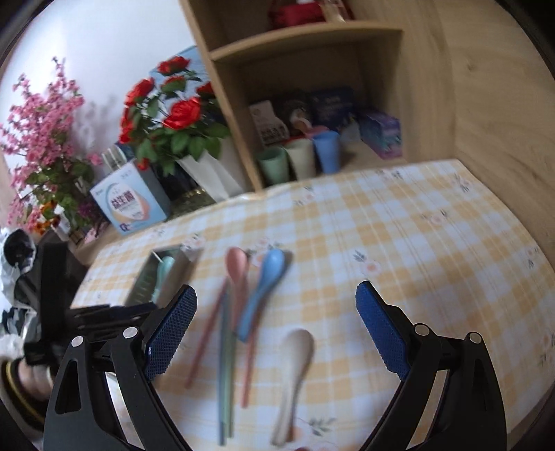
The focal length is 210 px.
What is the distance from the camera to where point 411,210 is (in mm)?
330

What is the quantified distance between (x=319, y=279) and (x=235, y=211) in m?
0.274

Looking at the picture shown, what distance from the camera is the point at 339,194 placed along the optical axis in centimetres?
43.1

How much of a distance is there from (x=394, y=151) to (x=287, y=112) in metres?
0.330

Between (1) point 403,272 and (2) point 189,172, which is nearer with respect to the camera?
(1) point 403,272

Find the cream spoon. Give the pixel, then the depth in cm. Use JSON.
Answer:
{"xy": [295, 374], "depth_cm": 19.9}

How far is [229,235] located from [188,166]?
0.193 m

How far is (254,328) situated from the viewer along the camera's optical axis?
0.262 m

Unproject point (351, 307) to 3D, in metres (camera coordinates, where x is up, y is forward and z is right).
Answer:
(-0.095, 0.241, 0.096)

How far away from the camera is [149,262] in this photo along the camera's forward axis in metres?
0.395

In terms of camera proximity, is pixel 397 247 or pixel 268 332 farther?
pixel 397 247

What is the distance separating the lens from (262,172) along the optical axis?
504 mm

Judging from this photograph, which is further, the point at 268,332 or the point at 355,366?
the point at 268,332

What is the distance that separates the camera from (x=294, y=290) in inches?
11.40

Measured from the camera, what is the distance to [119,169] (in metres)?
0.541

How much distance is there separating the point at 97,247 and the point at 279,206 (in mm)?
902

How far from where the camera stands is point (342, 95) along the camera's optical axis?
57.7 cm

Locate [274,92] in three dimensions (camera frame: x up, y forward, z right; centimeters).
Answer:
(47.7, 63.2, 0.4)
